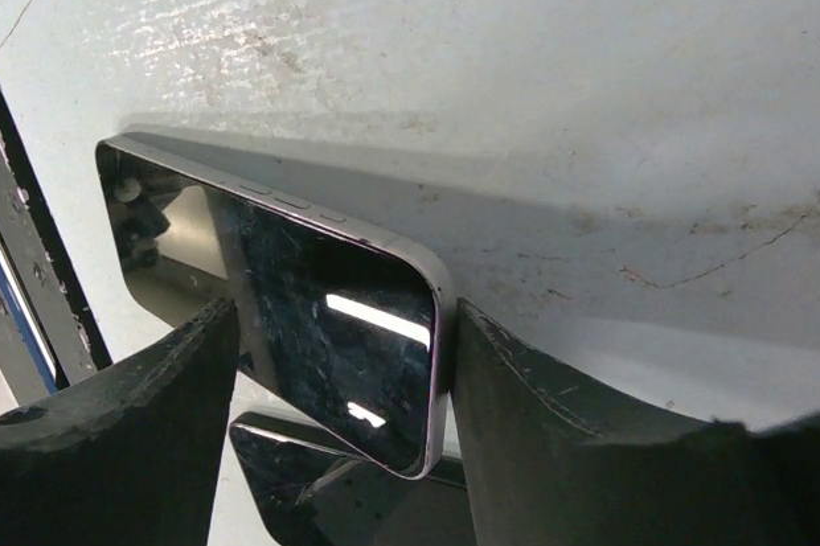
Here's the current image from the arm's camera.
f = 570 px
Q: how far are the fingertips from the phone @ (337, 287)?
The gap is 0.7 cm.

